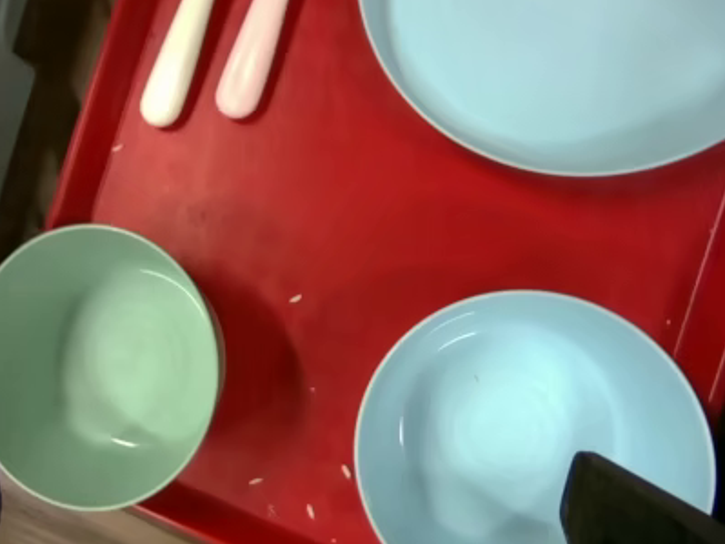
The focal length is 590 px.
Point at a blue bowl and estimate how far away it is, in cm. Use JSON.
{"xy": [526, 379], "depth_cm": 24.5}
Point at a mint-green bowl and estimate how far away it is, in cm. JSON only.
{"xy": [93, 337], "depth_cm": 29.1}
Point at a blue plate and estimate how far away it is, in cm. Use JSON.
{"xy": [585, 53], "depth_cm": 24.9}
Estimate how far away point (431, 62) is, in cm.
26.2
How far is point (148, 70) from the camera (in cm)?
29.7
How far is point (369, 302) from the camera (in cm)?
26.5
